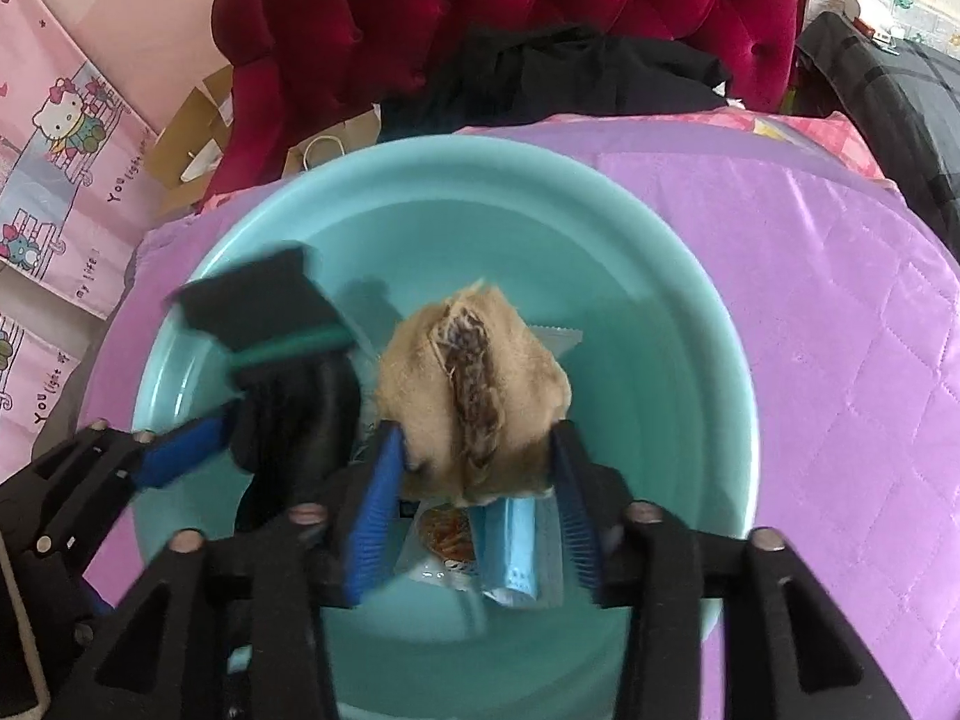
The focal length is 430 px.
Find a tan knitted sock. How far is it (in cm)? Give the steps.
Pixel: (472, 386)
Endpoints: (442, 303), (504, 495)
Size in pixels = sqrt((504 - 442)^2 + (495 - 303)^2) = 202 px
True size: about 6.1 cm
Depth = focal length * true size / size in pixels = 430 * 6.1 / 202 = 13.0 cm
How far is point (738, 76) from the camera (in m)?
0.641
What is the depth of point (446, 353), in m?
0.124
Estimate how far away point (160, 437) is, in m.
0.125
